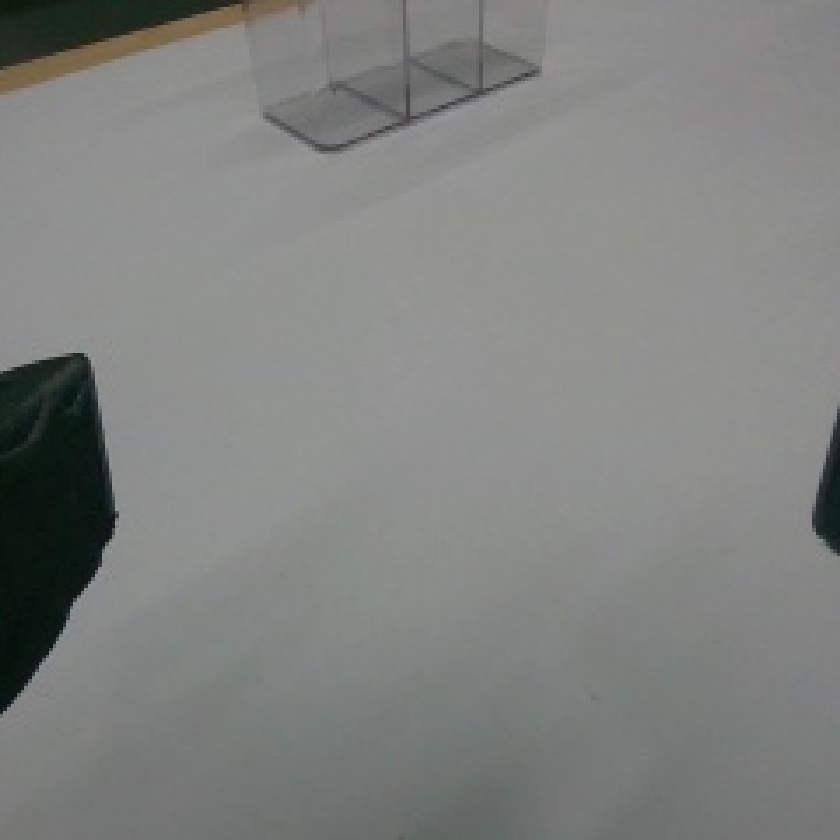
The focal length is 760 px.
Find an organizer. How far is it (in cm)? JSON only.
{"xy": [365, 61], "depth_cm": 30.4}
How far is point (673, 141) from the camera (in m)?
0.310
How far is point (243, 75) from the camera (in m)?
0.388
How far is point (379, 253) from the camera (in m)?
0.261
